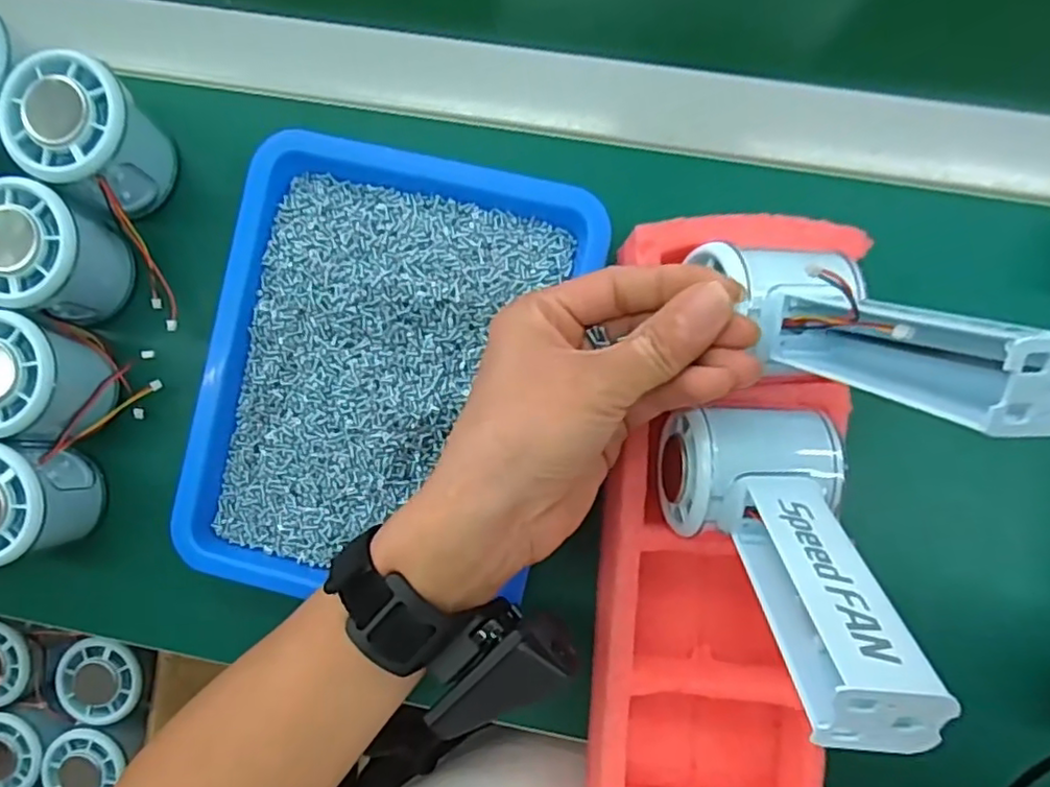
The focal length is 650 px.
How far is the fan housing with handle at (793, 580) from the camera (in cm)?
23.3
